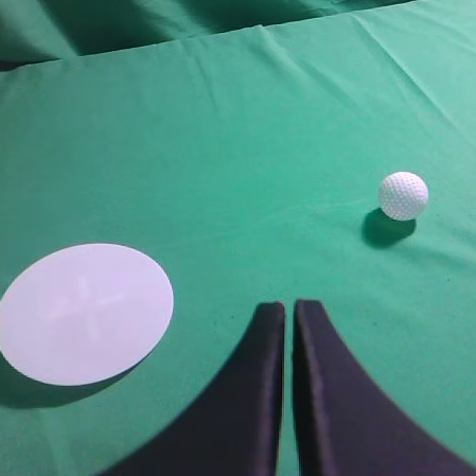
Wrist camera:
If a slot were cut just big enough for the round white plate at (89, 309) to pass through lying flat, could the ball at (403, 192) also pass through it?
Yes

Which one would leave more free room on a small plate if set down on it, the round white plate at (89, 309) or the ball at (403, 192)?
The ball

